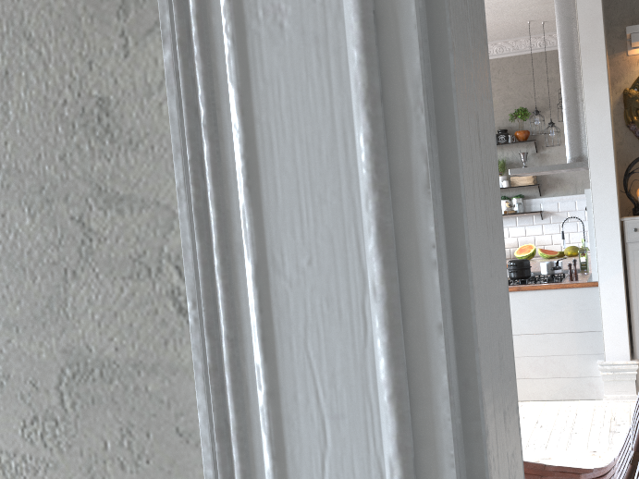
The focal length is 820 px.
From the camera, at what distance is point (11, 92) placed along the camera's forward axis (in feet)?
2.30

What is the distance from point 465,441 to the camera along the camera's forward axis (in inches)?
22.8

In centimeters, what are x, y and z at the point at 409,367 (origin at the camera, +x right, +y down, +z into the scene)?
(6, 9, 57)

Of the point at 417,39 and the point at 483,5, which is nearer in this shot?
the point at 417,39

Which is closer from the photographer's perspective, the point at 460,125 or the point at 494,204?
the point at 460,125

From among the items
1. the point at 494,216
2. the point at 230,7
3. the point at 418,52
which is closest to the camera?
the point at 418,52

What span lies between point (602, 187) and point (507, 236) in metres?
3.62

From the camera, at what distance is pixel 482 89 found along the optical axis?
0.68 m

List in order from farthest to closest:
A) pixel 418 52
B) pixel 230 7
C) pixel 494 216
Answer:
pixel 494 216 > pixel 230 7 > pixel 418 52

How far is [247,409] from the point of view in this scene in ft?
2.01

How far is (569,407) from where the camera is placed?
5.63 metres

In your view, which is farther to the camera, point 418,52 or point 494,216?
point 494,216

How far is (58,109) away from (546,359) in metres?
5.59

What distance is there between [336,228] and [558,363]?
5.60m

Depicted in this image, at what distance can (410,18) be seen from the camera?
558 mm

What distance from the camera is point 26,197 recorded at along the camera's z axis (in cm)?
70

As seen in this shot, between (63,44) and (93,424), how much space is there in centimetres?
31

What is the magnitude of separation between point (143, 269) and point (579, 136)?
6767 millimetres

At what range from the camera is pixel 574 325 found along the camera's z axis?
5774mm

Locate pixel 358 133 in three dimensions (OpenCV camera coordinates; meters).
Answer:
(0.03, -0.07, 0.57)

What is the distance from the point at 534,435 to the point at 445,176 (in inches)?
189

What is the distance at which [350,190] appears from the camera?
0.57 m

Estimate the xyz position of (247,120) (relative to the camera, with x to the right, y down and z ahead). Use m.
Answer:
(-0.05, -0.09, 0.60)
